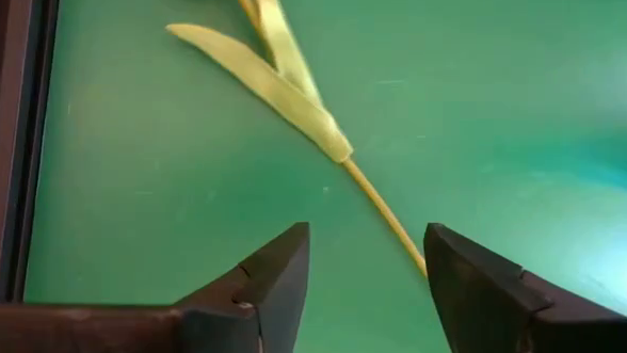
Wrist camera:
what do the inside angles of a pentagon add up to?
the inside angles of a pentagon add up to 540 degrees.
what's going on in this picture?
two dark gripper jaws are open above a green surface where a thin yellow stem with long pointed leaves is lying, with a dark frame along the left side.
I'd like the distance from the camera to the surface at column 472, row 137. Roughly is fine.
20 cm
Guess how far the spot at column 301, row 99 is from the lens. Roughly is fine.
18 cm
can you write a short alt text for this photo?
a gripper reaches over a green surface toward a yellowish stem with long, narrow leaves.
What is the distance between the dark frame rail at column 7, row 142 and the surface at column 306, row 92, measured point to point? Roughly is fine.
14 cm
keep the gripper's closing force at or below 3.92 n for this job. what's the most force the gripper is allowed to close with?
the closing force limit is 3.92 n.
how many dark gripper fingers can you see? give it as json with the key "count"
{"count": 2}
